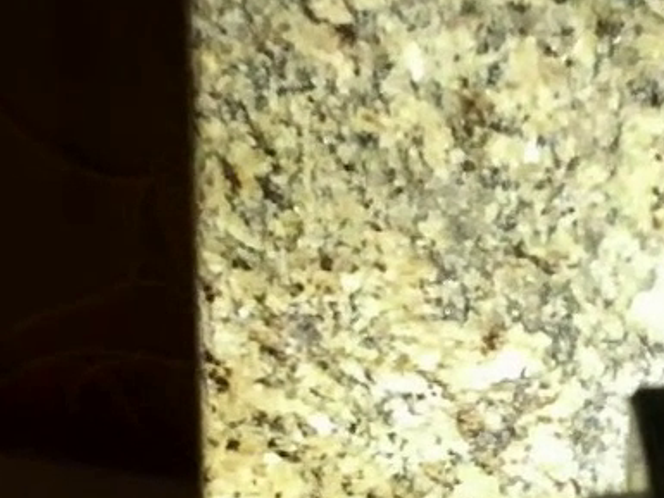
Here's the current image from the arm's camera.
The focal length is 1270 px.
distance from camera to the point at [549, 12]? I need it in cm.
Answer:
Approximately 43.0 cm.
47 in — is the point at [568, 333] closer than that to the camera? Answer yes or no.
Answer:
Yes.
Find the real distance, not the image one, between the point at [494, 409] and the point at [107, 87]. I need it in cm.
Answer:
Around 105.0 cm, point to point.
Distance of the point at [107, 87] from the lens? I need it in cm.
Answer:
That's 151.0 cm.
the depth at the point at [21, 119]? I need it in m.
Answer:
Approximately 1.560 m.
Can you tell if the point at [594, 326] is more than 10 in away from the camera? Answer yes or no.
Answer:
Yes.
